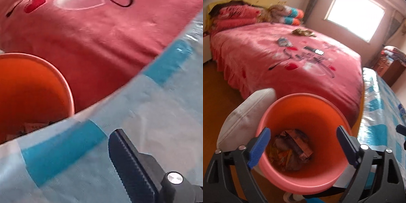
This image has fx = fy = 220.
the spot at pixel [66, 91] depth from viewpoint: 265 mm.
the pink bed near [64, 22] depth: 359 mm.
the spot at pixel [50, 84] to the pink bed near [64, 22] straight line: 121 mm.
